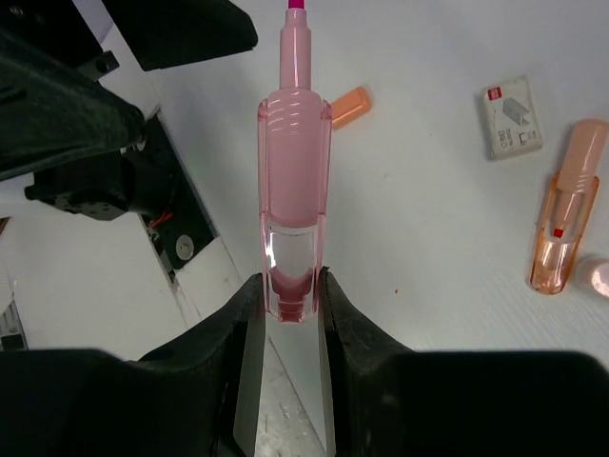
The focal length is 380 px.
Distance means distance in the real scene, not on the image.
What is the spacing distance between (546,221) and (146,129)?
0.466 m

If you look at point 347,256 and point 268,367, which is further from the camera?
point 268,367

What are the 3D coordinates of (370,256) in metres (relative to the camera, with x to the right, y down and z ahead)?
(0.056, 0.022, 0.331)

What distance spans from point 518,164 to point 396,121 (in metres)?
0.102

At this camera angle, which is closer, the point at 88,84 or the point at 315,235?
the point at 88,84

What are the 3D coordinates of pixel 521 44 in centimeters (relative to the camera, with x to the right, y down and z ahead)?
(15.8, -13.7, 27.3)

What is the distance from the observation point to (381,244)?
326mm

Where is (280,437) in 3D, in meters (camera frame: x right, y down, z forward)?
(-0.026, 0.205, 0.371)

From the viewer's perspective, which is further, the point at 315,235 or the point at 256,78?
the point at 256,78

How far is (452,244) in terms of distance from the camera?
295 millimetres

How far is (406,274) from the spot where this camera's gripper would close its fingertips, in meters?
0.187

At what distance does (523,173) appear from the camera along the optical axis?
27.0 centimetres

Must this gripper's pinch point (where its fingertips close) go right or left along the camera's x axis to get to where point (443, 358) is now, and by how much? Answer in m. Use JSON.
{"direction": "right", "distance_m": 0.017}

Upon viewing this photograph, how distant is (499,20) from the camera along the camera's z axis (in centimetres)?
28.2

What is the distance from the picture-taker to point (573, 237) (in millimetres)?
245

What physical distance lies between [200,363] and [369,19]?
356mm

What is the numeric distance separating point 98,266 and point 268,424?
356mm

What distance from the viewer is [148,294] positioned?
492 mm

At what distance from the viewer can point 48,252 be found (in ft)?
2.100

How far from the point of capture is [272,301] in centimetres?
14.4

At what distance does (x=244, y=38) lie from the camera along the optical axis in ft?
0.521

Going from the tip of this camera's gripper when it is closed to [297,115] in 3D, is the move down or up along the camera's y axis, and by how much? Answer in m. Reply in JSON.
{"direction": "up", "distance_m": 0.058}

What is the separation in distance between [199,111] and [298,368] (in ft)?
1.037

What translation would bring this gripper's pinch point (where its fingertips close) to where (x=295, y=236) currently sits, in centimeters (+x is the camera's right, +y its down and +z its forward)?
(0.1, -1.7, -1.3)

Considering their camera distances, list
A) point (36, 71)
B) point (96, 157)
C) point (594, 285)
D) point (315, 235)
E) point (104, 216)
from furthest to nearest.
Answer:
1. point (104, 216)
2. point (96, 157)
3. point (594, 285)
4. point (315, 235)
5. point (36, 71)

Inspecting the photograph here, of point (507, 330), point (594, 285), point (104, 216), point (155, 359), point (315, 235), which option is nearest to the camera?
point (155, 359)

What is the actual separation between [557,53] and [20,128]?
0.318 meters
